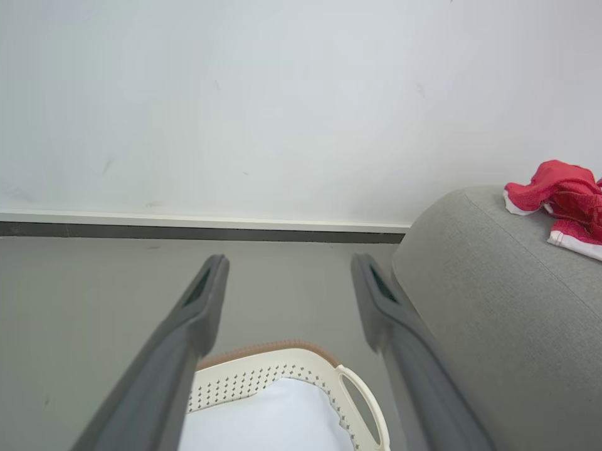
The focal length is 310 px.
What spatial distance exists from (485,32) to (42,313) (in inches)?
39.82

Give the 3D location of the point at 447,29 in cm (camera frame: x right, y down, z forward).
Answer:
(28.5, -38.3, 61.4)

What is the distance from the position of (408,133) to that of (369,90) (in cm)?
15.6

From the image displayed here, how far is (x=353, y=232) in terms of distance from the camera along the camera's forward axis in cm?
89.3

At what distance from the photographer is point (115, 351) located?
0.496 m

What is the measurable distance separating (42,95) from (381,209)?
0.787 metres

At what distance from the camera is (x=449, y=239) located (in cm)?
55.1

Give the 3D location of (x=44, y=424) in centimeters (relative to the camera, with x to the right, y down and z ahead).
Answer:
(-36.4, 28.3, 38.6)

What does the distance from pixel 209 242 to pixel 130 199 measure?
21.1 cm

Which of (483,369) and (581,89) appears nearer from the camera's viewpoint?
(483,369)

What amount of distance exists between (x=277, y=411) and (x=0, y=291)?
55.7 centimetres

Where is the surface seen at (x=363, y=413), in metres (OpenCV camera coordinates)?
(0.081, 0.244, 0.387)

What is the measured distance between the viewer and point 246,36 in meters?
0.533

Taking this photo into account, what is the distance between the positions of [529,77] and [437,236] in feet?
1.586

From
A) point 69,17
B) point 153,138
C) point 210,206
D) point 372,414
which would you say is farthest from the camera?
point 210,206

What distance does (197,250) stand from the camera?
0.737m

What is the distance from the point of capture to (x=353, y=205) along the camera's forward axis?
83.3 cm

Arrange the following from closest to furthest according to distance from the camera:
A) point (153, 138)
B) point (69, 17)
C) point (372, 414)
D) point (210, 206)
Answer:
point (372, 414), point (69, 17), point (153, 138), point (210, 206)

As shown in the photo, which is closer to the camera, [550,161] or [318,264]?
[550,161]

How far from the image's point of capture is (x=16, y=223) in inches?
23.85

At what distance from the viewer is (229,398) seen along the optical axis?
43.9 centimetres

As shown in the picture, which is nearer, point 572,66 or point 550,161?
point 550,161

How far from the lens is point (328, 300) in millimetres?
714
